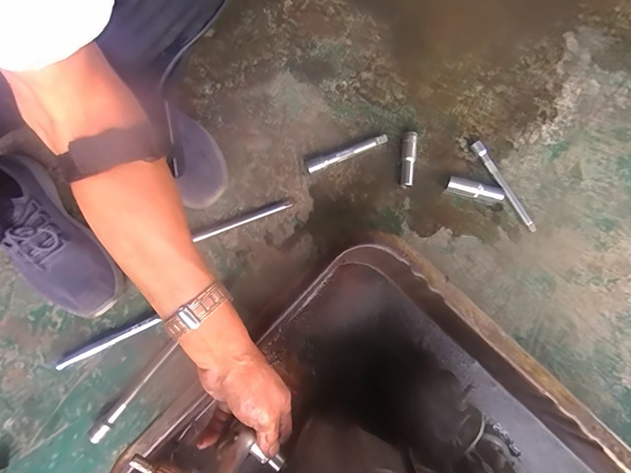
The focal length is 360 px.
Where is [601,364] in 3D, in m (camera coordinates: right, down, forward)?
(0.383, 0.172, 0.489)

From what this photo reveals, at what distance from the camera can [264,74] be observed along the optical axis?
56.6 cm

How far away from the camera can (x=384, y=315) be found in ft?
1.65

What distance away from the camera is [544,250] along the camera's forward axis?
0.52 m

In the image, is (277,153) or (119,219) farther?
(277,153)

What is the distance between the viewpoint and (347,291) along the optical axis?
0.50 metres

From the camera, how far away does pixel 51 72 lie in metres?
0.22

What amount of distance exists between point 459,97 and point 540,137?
0.13 metres

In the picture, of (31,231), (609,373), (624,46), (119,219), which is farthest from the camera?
(624,46)

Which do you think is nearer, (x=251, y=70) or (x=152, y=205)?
(x=152, y=205)

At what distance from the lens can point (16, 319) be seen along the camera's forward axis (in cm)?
50.7

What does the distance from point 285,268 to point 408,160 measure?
23.4cm

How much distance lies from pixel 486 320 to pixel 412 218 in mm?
180

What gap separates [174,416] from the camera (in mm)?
390

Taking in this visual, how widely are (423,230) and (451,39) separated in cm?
32.5

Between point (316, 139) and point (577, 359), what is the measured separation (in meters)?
0.47

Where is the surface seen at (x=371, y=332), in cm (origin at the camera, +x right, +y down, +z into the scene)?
(7.6, 13.0, 49.6)

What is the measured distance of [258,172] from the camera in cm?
54.5

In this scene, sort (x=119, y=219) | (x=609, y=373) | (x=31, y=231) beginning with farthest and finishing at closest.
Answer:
(x=609, y=373)
(x=31, y=231)
(x=119, y=219)

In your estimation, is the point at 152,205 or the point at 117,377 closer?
the point at 152,205

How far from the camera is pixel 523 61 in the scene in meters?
0.56

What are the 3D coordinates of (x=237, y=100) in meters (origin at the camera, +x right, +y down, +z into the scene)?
(-0.121, -0.210, 0.561)

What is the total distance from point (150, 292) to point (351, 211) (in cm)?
30.9
